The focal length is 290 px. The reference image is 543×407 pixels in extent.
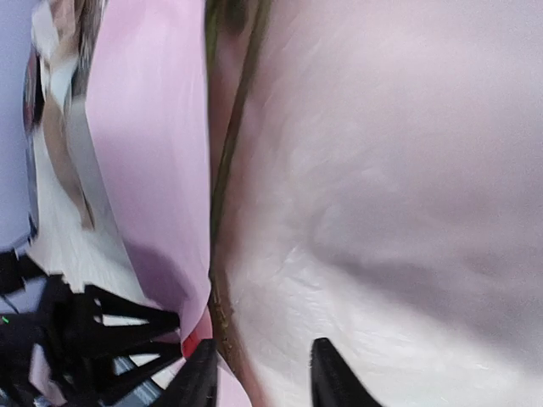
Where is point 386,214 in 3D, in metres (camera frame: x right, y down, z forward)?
(0.049, 0.004, 0.110)

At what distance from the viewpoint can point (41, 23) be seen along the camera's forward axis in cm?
23.0

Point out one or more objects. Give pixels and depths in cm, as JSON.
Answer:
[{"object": "thin brownish-green stem", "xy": [221, 184], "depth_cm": 15.8}]

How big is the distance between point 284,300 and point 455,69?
13.2 centimetres

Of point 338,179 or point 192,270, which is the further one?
point 192,270

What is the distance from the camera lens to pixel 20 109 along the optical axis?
513mm

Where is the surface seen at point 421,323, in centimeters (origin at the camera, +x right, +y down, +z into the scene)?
(6.8, 5.2, 10.6)

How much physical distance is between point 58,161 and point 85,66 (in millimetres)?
123

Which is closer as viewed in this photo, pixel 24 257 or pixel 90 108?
pixel 90 108

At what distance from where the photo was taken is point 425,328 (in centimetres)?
10.5

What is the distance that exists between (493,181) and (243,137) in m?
0.12

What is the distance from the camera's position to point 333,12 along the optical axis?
4.10 inches

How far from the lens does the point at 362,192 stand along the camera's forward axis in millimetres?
114

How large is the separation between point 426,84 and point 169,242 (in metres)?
0.17

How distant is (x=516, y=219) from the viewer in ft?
0.26

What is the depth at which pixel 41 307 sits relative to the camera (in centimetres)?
13.9

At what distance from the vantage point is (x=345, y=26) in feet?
0.34

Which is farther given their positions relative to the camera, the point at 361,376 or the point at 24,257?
the point at 24,257
